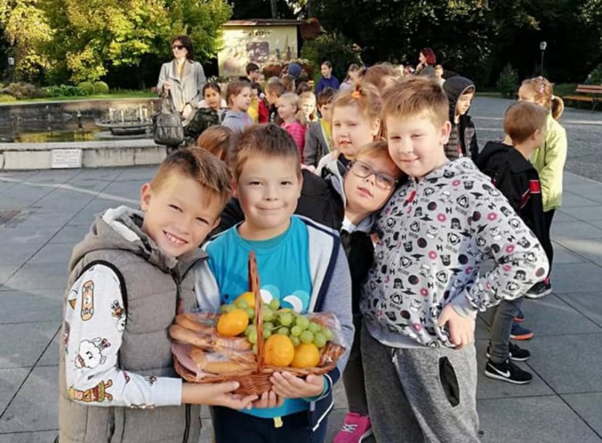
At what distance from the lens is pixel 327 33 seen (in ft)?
122

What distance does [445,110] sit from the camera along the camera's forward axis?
7.71ft

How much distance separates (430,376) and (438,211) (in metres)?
0.70

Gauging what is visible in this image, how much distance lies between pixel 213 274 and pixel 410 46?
124ft

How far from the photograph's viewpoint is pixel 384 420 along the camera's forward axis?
8.61ft

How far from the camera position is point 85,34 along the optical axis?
3378 cm

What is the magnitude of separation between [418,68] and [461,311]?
9.45m

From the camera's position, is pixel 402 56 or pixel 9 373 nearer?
pixel 9 373

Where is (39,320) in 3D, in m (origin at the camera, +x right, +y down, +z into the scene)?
(-2.17, 0.82, 4.84)

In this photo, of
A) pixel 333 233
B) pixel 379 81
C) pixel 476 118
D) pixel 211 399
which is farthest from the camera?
pixel 476 118

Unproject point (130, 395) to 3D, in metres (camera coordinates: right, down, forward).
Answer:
(-0.51, 0.51, 1.73)

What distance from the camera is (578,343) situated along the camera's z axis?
4352 millimetres

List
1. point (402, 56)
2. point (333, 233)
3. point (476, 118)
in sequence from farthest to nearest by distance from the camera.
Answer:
point (402, 56), point (476, 118), point (333, 233)

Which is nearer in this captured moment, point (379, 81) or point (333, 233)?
point (333, 233)

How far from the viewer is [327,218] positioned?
2.59 metres

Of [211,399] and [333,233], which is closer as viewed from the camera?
[211,399]

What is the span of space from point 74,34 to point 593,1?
3118 cm

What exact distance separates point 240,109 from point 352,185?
13.2 ft

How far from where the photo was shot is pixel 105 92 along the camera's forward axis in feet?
107

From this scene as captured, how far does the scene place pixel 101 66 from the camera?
3438 cm

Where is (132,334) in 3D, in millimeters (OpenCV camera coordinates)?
(-513, 344, 1776)

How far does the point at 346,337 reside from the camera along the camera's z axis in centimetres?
208

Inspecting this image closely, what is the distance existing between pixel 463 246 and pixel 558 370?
7.46 ft
